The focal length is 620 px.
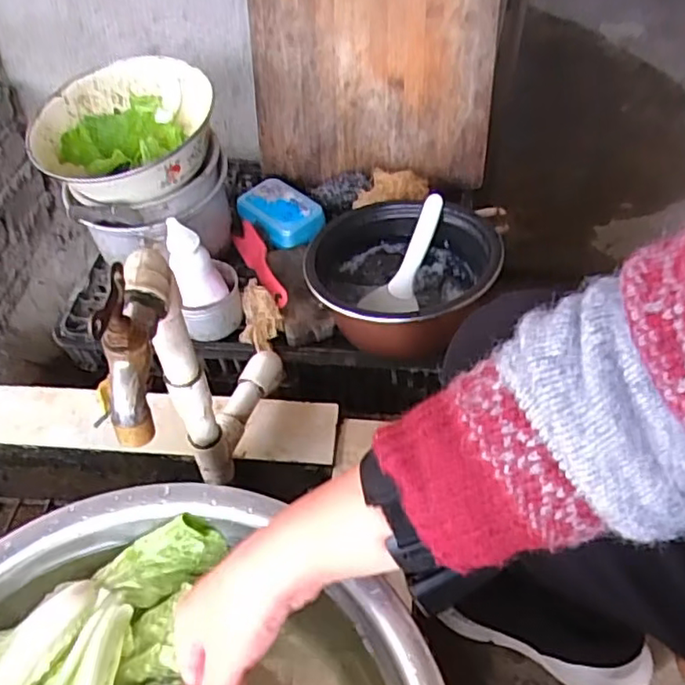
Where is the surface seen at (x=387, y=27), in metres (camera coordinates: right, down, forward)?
(0.057, -0.397, 0.784)

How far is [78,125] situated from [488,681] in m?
0.790

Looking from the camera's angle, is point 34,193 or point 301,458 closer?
point 301,458

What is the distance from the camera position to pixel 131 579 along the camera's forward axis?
17.91 inches

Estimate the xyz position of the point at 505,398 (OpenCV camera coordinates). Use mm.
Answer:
(79, 27, 302)

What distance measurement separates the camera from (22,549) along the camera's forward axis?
1.448 ft

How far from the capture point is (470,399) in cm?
31.4

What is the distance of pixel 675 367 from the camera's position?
0.255 metres

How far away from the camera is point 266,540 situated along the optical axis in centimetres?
34.5

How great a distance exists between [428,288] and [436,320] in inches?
4.76

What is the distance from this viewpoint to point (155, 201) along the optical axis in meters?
0.674

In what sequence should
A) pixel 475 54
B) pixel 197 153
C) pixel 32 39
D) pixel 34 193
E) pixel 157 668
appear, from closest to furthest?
pixel 157 668, pixel 197 153, pixel 475 54, pixel 32 39, pixel 34 193

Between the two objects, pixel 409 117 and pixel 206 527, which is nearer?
pixel 206 527

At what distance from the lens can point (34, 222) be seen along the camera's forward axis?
1.033m

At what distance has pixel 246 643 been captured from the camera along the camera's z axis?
0.344m

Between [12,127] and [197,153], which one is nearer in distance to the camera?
[197,153]

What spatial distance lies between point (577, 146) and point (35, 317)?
1.234 meters

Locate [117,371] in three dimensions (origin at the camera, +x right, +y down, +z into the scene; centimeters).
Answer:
(-11.8, 1.5, 32.6)

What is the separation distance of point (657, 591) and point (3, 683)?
42.1 cm

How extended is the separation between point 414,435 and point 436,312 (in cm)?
27.7

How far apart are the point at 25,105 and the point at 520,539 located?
1.006 meters

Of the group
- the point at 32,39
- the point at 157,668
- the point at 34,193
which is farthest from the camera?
the point at 34,193

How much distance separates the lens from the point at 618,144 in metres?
1.533
